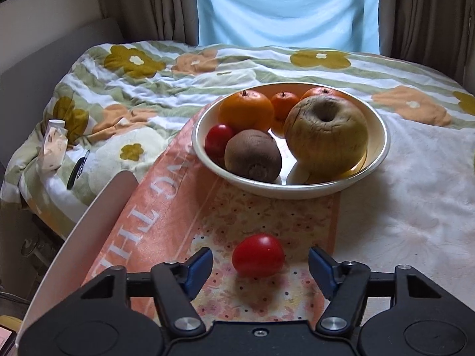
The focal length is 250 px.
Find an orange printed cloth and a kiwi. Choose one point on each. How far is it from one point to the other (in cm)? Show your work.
Orange printed cloth: pixel (181, 210), depth: about 21.5 cm
Kiwi: pixel (253, 156), depth: about 19.4 cm
Difference across the image: about 7.9 cm
Depth difference = 21.5 - 19.4 = 2.1 cm
Straight-line distance = sqrt(difference across the image^2 + depth difference^2) = sqrt(7.9^2 + 2.1^2) = 8.2 cm
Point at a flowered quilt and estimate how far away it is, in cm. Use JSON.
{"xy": [122, 101], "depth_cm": 81.4}
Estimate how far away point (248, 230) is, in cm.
19.6
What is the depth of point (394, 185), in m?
0.213
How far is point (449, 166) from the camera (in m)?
0.224
